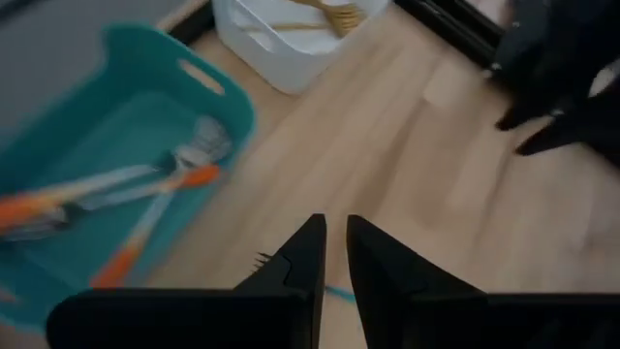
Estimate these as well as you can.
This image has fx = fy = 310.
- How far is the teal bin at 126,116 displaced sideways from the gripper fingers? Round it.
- 18 centimeters left.
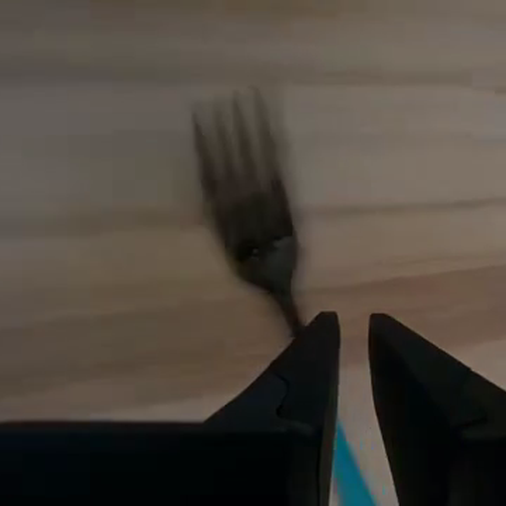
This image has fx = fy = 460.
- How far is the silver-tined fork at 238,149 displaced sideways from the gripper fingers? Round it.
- 3 centimeters left.
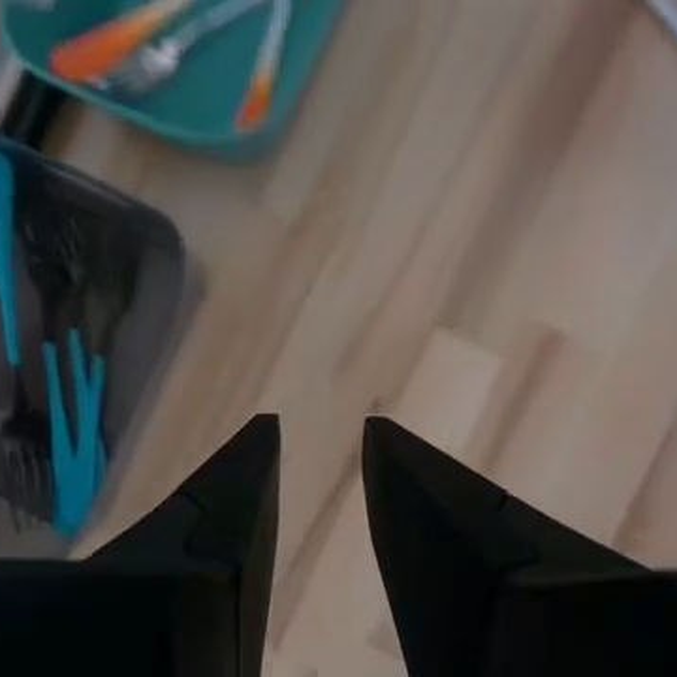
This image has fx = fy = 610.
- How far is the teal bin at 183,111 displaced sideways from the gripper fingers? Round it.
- 6 centimeters left.
